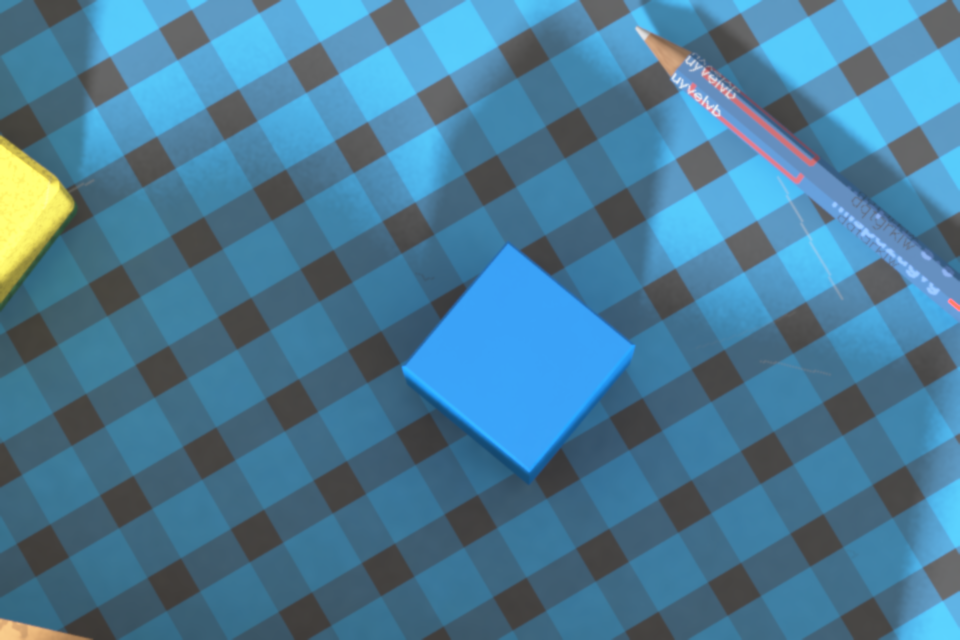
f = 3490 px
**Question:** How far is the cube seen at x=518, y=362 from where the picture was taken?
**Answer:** Seen from the camera, the cube seen at x=518, y=362 lies at a depth of 33.0in.

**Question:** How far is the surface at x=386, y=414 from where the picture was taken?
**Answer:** Seen from the camera, the surface at x=386, y=414 lies at a depth of 34.5in.

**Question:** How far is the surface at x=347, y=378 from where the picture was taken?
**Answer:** Seen from the camera, the surface at x=347, y=378 lies at a depth of 34.5in.

